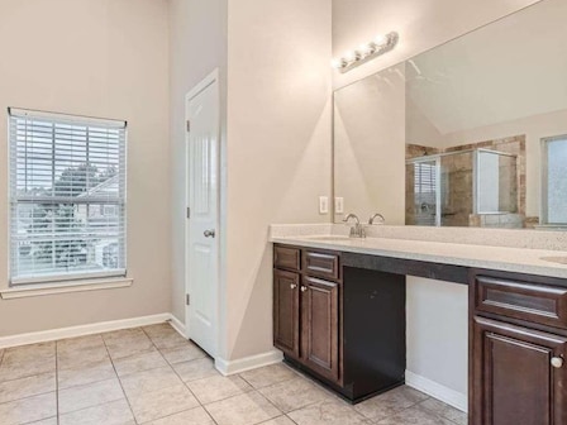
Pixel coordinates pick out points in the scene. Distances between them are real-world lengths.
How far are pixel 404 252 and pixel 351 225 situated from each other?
108 centimetres

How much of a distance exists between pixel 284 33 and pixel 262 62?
29cm

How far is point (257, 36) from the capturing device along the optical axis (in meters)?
2.67

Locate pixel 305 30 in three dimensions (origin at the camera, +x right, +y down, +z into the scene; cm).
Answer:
(17, -134, 287)

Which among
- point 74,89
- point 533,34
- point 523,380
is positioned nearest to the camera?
point 523,380

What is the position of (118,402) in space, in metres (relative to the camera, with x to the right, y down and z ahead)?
(-0.93, 1.08, 2.24)

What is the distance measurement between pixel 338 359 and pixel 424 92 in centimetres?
166

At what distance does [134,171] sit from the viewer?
3.77 meters

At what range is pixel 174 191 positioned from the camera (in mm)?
3798

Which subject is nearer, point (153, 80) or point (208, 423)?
point (208, 423)

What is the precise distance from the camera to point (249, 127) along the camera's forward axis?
2635 millimetres

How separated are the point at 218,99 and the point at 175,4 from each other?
1.65 m

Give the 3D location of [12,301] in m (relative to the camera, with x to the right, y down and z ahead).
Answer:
(-2.20, 0.73, 3.27)

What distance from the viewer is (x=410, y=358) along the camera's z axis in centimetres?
235

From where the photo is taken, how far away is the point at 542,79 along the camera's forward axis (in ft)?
5.83

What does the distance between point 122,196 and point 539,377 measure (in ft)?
11.5

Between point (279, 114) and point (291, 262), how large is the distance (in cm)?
105

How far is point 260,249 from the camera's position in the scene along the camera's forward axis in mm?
2713

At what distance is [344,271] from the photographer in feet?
7.01

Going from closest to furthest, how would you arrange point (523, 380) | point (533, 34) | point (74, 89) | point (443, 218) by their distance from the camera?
point (523, 380) → point (533, 34) → point (443, 218) → point (74, 89)

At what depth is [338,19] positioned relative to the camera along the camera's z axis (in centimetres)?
295

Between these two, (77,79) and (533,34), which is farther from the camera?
(77,79)

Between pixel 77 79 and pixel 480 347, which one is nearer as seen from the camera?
pixel 480 347
